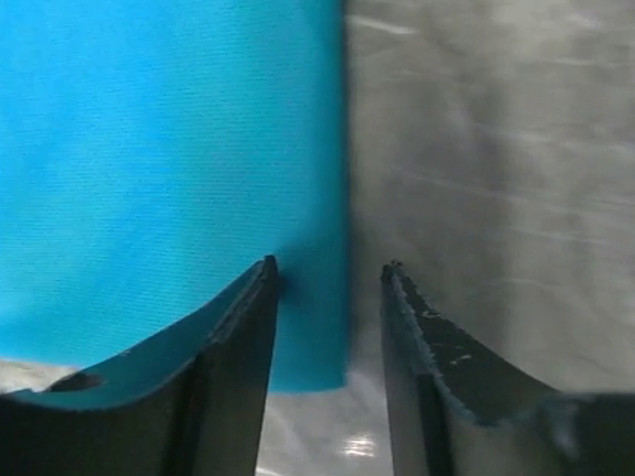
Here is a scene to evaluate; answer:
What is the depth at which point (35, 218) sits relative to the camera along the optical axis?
0.188 metres

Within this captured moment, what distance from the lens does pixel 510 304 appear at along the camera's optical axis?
14.2cm

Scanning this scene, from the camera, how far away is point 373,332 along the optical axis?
15.8 cm

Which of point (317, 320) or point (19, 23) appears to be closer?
point (317, 320)

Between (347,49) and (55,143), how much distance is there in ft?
0.309

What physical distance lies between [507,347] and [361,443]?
0.050m

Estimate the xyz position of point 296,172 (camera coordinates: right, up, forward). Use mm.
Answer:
(-5, 17, 156)

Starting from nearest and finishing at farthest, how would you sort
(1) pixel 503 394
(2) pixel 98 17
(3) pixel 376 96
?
1. (1) pixel 503 394
2. (3) pixel 376 96
3. (2) pixel 98 17

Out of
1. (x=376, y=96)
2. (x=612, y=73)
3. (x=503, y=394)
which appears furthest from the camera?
(x=376, y=96)

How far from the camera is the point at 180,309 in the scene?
0.174m

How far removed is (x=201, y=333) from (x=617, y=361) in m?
0.095

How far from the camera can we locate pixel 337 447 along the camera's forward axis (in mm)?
168

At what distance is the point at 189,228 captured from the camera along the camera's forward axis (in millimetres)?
169

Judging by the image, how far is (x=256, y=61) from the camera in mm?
155

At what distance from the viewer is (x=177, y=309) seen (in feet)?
0.574

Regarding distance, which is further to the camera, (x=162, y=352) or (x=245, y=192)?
(x=245, y=192)

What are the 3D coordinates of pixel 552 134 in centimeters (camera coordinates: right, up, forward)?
(5.4, 2.4, 13.2)

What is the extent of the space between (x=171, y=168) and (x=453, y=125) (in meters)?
0.079

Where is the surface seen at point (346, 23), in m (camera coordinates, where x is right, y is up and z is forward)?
(0.007, 0.055, 0.149)

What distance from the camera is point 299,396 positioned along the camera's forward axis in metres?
0.171

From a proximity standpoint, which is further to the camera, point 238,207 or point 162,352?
point 238,207

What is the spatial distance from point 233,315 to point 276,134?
0.063 metres

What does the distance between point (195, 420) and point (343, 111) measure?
0.095 m
